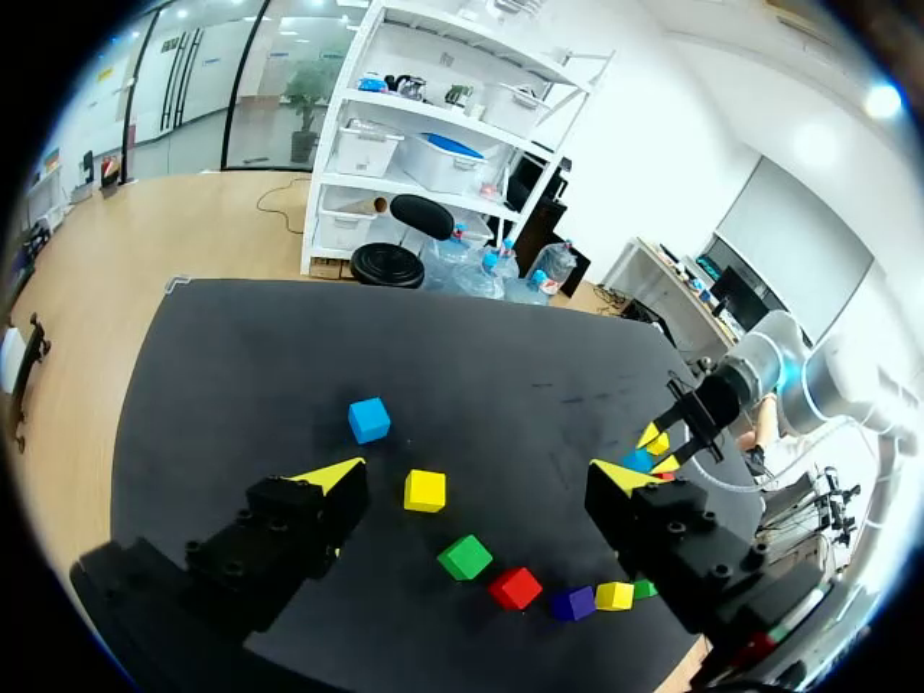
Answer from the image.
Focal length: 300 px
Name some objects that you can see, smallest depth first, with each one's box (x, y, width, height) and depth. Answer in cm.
1. red cube: [489, 567, 54, 44]; 19.7 cm
2. green cube: [437, 534, 55, 46]; 20.7 cm
3. yellow cube: [404, 469, 42, 44]; 23.5 cm
4. blue cube: [348, 397, 42, 48]; 25.8 cm
5. blue cube: [621, 449, 34, 25]; 31.2 cm
6. white plastic storage bin: [335, 118, 69, 60]; 104.4 cm
7. white metal shelf: [344, 88, 210, 72]; 105.3 cm
8. white plastic storage bin: [482, 84, 68, 55]; 109.6 cm
9. black stool: [351, 195, 104, 94]; 116.6 cm
10. white plastic storage bin: [398, 134, 89, 61]; 117.1 cm
11. white metal shelf: [316, 163, 204, 59]; 124.2 cm
12. plastic water bottle: [452, 253, 52, 46]; 131.6 cm
13. plastic water bottle: [504, 270, 45, 36]; 143.8 cm
14. plastic water bottle: [527, 241, 51, 55]; 208.4 cm
15. white desk: [603, 238, 133, 123]; 302.0 cm

